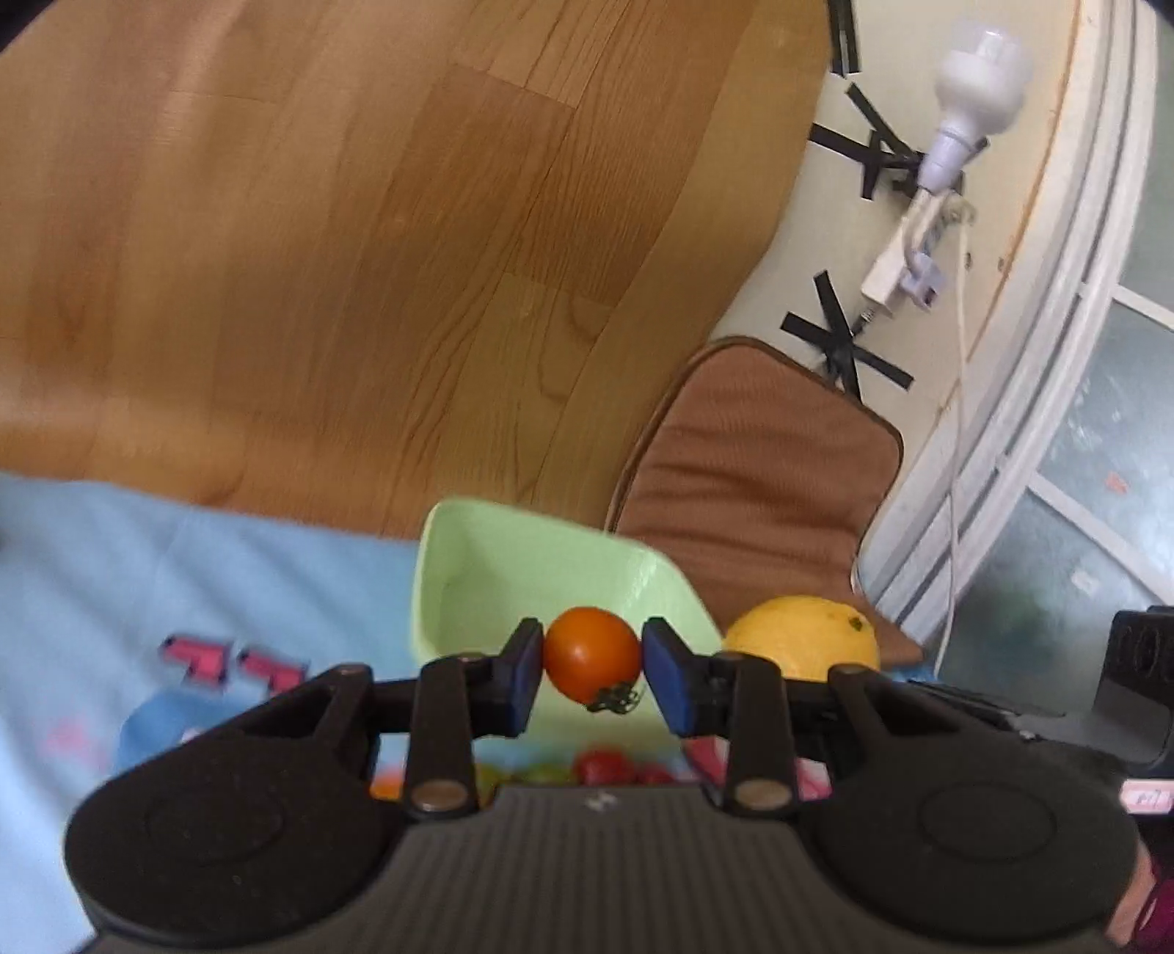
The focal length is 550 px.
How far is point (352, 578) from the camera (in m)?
0.313
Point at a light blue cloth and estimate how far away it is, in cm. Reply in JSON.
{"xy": [221, 573], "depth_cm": 25.8}
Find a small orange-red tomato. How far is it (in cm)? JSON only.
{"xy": [591, 654], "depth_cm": 14.4}
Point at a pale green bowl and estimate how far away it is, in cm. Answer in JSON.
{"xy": [470, 558], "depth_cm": 35.6}
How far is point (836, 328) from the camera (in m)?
0.483
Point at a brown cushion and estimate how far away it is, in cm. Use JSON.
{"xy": [764, 470], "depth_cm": 51.8}
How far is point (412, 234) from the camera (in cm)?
30.5
